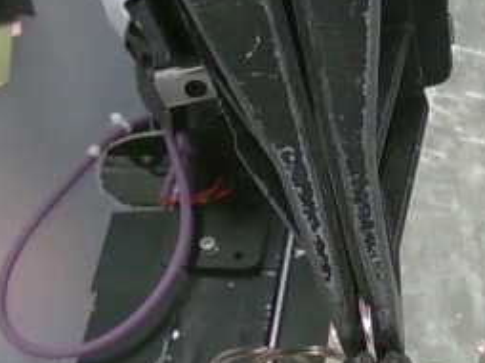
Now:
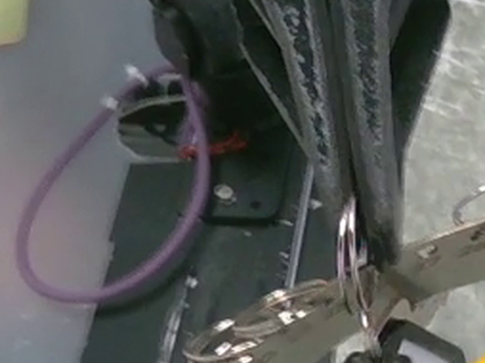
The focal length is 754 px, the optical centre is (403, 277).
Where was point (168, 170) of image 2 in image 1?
[151, 219]
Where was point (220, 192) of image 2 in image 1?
[203, 242]
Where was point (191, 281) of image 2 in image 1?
[174, 334]
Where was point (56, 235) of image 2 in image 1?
[38, 286]
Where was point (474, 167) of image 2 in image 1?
[457, 216]
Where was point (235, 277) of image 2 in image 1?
[218, 329]
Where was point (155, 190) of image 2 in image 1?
[138, 240]
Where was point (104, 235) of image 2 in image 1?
[85, 286]
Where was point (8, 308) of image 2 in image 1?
out of view
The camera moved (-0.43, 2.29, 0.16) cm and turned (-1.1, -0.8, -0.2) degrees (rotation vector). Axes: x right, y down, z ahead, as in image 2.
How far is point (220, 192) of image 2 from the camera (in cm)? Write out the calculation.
Match in image 1: (203, 242)
Lens distortion: small
With the camera's turn undone = (203, 242) rotated by (1.1, 0.8, 0.2) degrees = (214, 227)
Shift in y = 227 − 192 = 35 px
Pixels from centre = 227 − 277 = -50 px
Depth = (focal length × move down − pixels from centre × move ahead) ÷ shift = (754 × 2.29 − (-50) × 0.16) ÷ 35 = (1726.66 − (-8)) ÷ 35 = 1734.66 ÷ 35 = 49.6 cm
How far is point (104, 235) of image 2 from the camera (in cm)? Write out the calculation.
Match in image 1: (85, 286)
Lens distortion: small
With the camera's turn undone = (85, 286) rotated by (1.1, 0.8, 0.2) degrees = (97, 270)
Shift in y = 270 − 235 = 35 px
Pixels from centre = 270 − 277 = -7 px
Depth = (focal length × move down − pixels from centre × move ahead) ÷ shift = (754 × 2.29 − (-7) × 0.16) ÷ 35 = (1726.66 − (-1.12)) ÷ 35 = 1727.78 ÷ 35 = 49.4 cm
